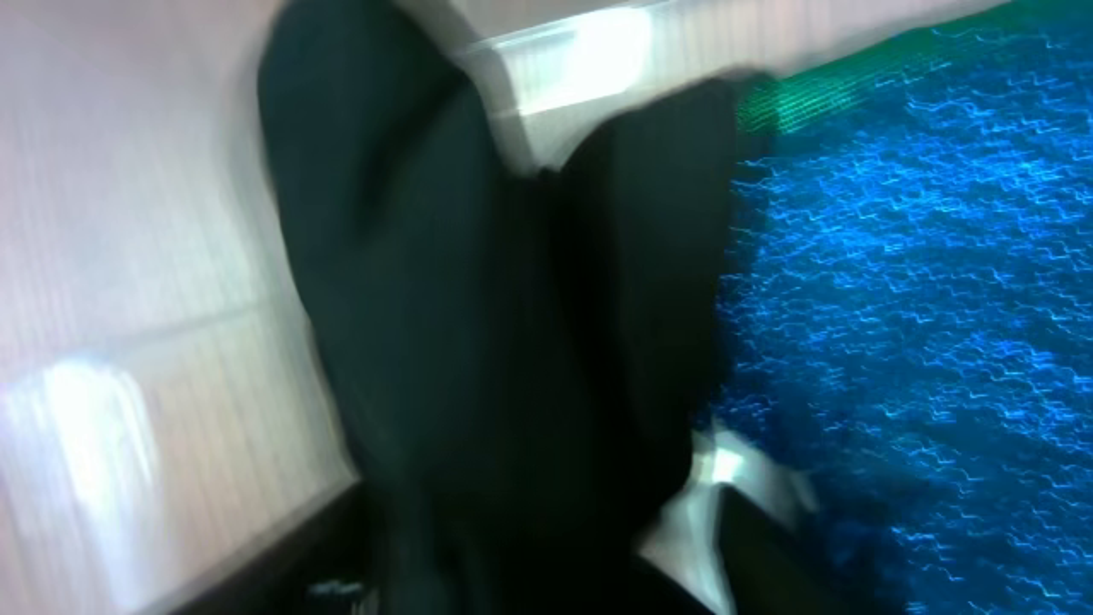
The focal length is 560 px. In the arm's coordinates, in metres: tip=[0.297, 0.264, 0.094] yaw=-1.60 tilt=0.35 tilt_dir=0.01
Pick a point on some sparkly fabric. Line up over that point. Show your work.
Sparkly fabric: pixel (962, 219)
Going straight down, the gripper lands at: (546, 392)
Gap right in the picture ≈ 0.110 m
Gap up in the picture ≈ 0.055 m
Picture right, in the arm's axes = (cos(yaw), sin(yaw)) = (cos(-1.60), sin(-1.60)) = (-0.029, -1.000)
Picture up, in the arm's axes = (-sin(yaw), cos(yaw)) = (1.000, -0.029)
Move = gap right × picture right + gap up × picture up = 0.110 × (-0.029, -1.000) + 0.055 × (1.000, -0.029) = (0.052, -0.112) m
Goal = tip + move = (0.297, 0.264) + (0.052, -0.112) = (0.349, 0.152) m
Distance to move = √(0.052² + (-0.112)²) = 0.123 m
Lined up already (within 0.02 m)? 0.123 ≥ 0.02, so no
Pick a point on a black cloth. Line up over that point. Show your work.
Black cloth: pixel (506, 291)
Going straight down, the gripper lands at: (546, 392)
Gap right in the picture ≈ -0.014 m
Gap up in the picture ≈ 0.033 m
Picture right, in the arm's axes = (cos(yaw), sin(yaw)) = (cos(-1.60), sin(-1.60)) = (-0.029, -1.000)
Picture up, in the arm's axes = (-sin(yaw), cos(yaw)) = (1.000, -0.029)
Move = gap right × picture right + gap up × picture up = -0.014 × (-0.029, -1.000) + 0.033 × (1.000, -0.029) = (0.033, 0.013) m
Goal = tip + move = (0.297, 0.264) + (0.033, 0.013) = (0.330, 0.277) m
Distance to move = √(0.033² + 0.013²) = 0.035 m
Lined up already (within 0.02 m)? 0.035 ≥ 0.02, so no
